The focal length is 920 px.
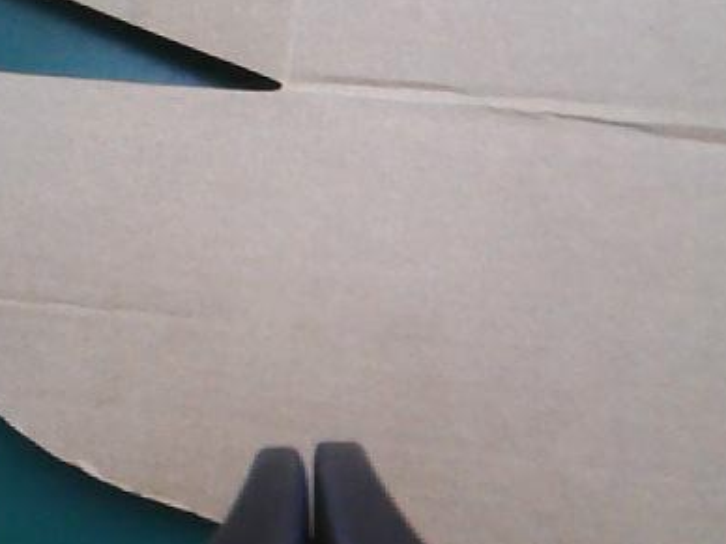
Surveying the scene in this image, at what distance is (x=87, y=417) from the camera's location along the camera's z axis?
198 mm

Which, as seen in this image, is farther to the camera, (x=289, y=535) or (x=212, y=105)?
(x=212, y=105)

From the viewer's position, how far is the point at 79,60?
221 millimetres

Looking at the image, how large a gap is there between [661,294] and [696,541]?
0.164 ft

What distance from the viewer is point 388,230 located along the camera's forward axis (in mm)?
201

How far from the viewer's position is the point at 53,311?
0.666 feet

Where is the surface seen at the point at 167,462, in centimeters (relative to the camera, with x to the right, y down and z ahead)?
(-4.0, 3.9, 18.8)

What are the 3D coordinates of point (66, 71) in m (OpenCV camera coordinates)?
(-0.072, -0.049, 0.221)

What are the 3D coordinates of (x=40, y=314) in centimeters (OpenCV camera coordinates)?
(-7.2, 1.0, 20.3)

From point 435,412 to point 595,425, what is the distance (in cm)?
3.4

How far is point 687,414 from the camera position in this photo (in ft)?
0.641

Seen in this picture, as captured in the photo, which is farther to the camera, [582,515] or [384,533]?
[582,515]

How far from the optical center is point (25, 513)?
201 millimetres

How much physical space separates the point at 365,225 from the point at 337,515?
4.34 inches

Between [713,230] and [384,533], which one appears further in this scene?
[713,230]

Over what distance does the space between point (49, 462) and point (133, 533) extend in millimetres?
25

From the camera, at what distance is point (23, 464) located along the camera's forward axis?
0.203 m

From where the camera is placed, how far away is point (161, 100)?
21.4cm

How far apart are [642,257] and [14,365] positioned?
0.455ft

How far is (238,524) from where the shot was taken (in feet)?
0.308

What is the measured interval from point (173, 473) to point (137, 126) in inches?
3.19
